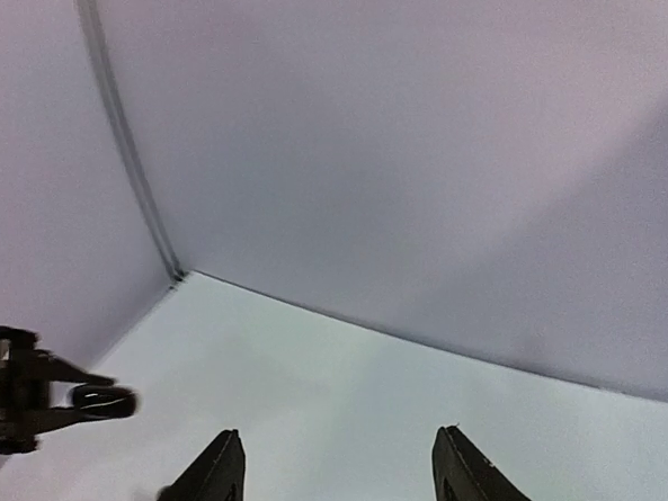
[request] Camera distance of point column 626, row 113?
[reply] 11.3 inches
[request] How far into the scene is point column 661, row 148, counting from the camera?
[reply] 11.1 inches
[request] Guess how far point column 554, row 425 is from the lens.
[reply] 17.7 inches
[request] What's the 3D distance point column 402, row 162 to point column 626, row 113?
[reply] 10.4 inches
